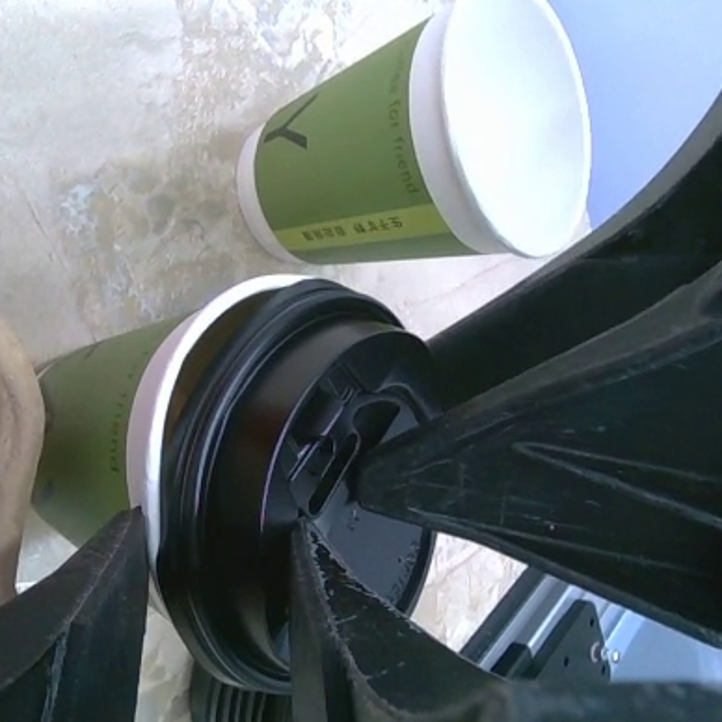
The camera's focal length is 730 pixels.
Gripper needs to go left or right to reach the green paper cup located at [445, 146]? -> right
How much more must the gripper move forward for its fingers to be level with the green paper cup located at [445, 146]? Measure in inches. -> 4.5 inches
